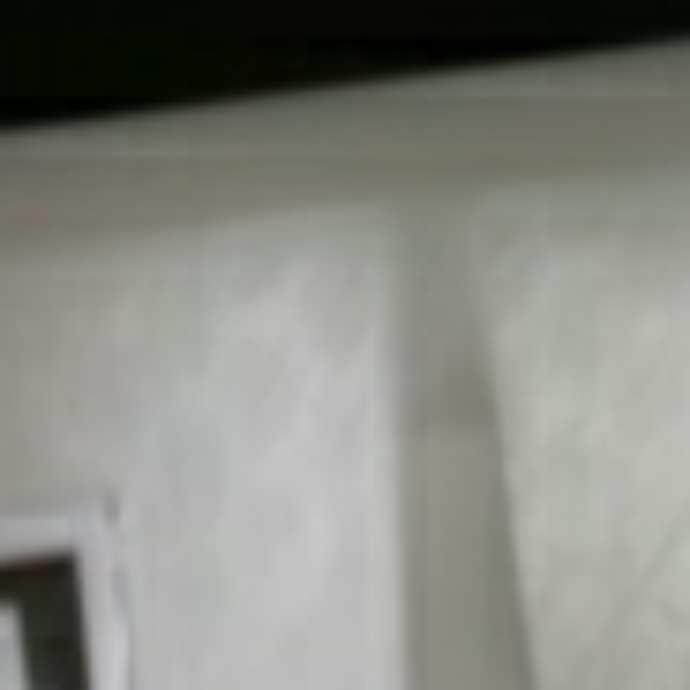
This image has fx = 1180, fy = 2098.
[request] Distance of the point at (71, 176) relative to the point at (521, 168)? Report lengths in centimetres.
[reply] Roughly 3.3 centimetres
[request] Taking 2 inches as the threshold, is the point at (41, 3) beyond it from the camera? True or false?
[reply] True
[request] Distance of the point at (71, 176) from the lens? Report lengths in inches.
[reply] Roughly 3.5 inches
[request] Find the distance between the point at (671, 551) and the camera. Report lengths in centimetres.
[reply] Roughly 9.0 centimetres
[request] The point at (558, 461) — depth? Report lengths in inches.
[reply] Roughly 3.5 inches
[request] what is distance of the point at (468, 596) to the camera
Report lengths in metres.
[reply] Roughly 0.077 metres
